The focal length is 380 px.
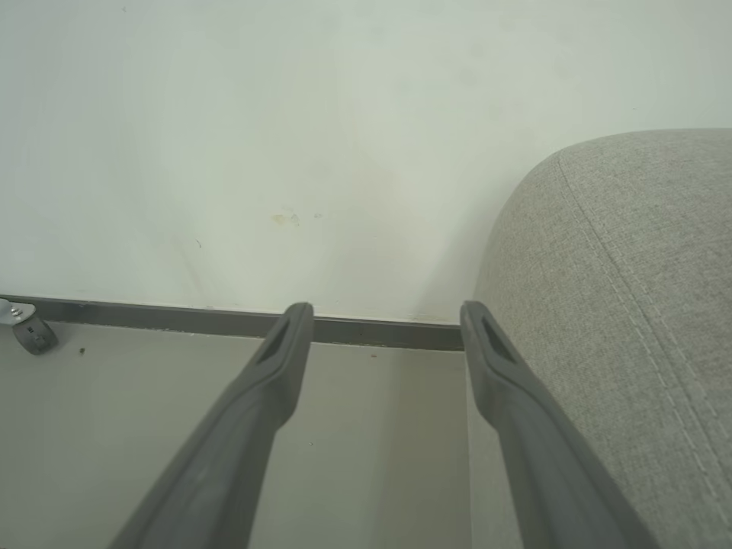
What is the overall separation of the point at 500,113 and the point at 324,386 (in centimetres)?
38.6

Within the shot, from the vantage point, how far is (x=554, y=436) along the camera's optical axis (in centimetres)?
6.3

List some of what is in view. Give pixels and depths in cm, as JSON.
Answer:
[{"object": "floor", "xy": [65, 427], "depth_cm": 49.0}, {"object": "pale wall", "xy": [294, 115], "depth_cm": 38.5}]

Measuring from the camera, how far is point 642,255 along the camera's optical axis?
147 millimetres

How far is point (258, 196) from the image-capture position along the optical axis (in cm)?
44.7

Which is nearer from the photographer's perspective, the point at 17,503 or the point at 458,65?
the point at 458,65

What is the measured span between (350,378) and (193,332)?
27.4 centimetres

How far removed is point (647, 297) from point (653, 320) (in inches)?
0.45

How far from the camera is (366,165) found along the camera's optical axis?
396mm

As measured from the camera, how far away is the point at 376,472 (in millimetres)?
404

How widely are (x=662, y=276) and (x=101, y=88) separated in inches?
20.18

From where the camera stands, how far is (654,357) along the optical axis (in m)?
0.113

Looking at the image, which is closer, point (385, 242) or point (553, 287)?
point (553, 287)

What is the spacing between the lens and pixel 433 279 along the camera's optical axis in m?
0.460

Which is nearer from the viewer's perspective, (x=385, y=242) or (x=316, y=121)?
(x=316, y=121)

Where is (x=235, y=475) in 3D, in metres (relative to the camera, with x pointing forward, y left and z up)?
(0.064, 0.022, -0.035)

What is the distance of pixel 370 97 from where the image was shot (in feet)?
1.177

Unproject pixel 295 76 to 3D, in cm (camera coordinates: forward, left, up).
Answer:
(36.4, 6.4, 18.2)
